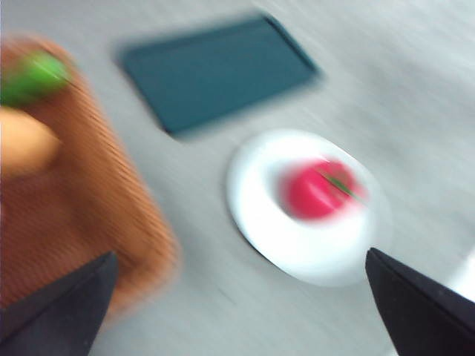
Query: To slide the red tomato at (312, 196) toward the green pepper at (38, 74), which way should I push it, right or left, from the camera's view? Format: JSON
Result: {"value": "left"}
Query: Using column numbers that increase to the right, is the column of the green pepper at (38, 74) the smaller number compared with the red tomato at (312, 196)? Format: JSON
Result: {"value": "yes"}
